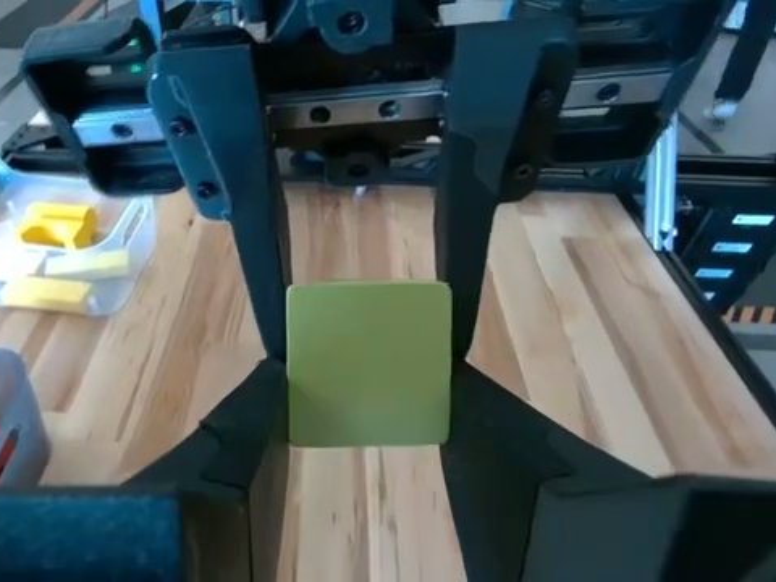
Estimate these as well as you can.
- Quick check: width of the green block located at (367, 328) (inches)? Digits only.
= 1.2
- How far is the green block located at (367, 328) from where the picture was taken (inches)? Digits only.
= 3.7
